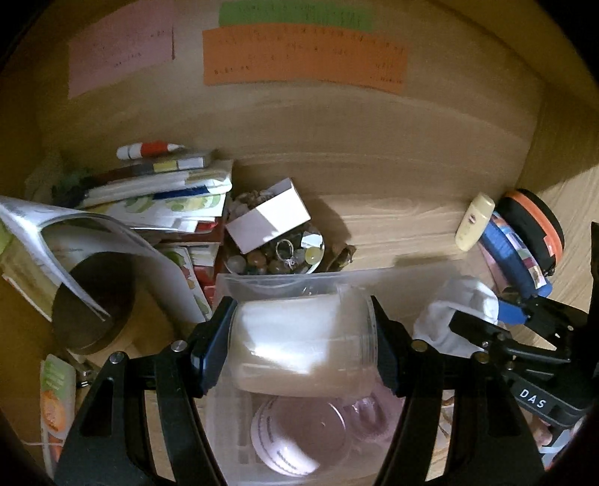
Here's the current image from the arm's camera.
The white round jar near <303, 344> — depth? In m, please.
Somewhere near 0.092 metres.

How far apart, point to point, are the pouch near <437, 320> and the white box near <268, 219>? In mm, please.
Best guess: 161 millimetres.

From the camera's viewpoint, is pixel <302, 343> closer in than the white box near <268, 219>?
yep

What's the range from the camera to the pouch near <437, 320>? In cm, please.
That's 14.2 centimetres.

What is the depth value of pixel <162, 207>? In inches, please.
Estimated at 5.5 inches.

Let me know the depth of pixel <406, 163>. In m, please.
That's 0.254 metres.

